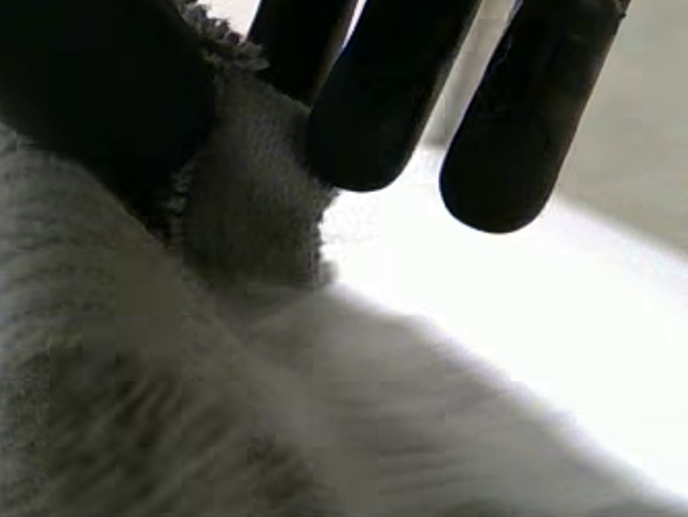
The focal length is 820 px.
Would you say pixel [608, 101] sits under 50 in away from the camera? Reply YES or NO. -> YES
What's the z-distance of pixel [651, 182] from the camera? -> The estimated depth of pixel [651, 182] from the camera is 27.6 in.
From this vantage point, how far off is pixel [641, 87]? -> The distance from the camera to pixel [641, 87] is 27.9 in.
